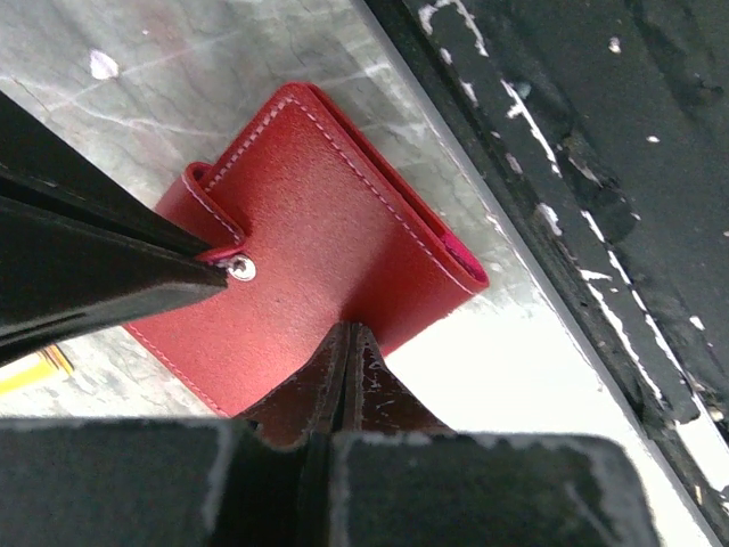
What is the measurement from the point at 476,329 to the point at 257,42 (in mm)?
105

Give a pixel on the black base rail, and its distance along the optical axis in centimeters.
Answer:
(622, 228), 12.9 centimeters

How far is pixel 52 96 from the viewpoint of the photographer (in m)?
0.159

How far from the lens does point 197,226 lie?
14.1 centimetres

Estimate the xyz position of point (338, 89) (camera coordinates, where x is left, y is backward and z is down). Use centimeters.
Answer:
(0.7, -13.4, -5.0)

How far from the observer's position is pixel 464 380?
16.4 centimetres

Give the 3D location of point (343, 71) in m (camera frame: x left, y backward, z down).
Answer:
(0.006, -0.132, -0.054)

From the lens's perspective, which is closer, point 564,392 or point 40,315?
point 40,315

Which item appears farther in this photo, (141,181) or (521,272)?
(141,181)

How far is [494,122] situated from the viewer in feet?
0.413

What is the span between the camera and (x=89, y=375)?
21.5 centimetres

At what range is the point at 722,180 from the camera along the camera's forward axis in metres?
0.117

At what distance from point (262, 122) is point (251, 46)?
2.6 centimetres

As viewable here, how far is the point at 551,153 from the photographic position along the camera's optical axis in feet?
0.413

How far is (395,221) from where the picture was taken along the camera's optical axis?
0.129 meters

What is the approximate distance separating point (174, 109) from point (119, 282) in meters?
0.074

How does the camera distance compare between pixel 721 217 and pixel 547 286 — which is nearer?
pixel 721 217

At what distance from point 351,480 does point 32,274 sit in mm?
72

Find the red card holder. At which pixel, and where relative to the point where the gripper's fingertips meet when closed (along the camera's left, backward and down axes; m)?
(326, 217), offset (0.007, 0.017, -0.034)
